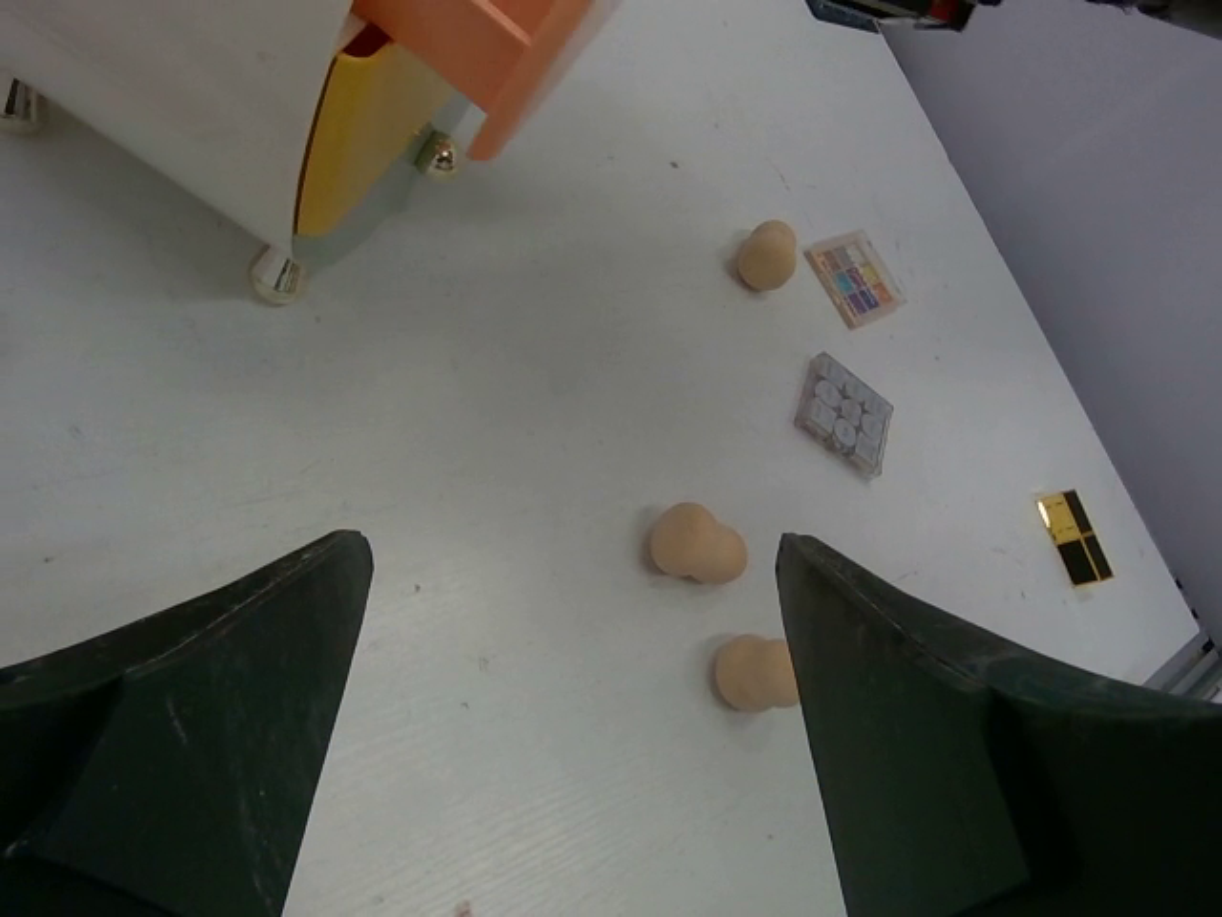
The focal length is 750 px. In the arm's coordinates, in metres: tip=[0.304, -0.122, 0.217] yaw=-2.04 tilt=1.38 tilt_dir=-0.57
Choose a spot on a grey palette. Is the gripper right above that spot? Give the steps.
Grey palette: at (844, 411)
Spot straight below the gripper: (347, 700)
Error right in the picture: about 0.295 m
Error up in the picture: about 0.214 m
Picture right, in the arm's axes = (cos(yaw), sin(yaw)) = (cos(-2.04), sin(-2.04)) = (-0.452, -0.892)
Picture up, in the arm's axes = (-sin(yaw), cos(yaw)) = (0.892, -0.452)
Move = error right * picture right + error up * picture up = 0.295 * (-0.452, -0.892) + 0.214 * (0.892, -0.452) = (0.058, -0.360) m
Target = tip + move = (0.304, -0.122) + (0.058, -0.360) = (0.362, -0.482) m
Distance to move = sqrt(0.058^2 + (-0.360)^2) = 0.365 m
Lined up (within 0.02 m)? 0.365 >= 0.02, so no
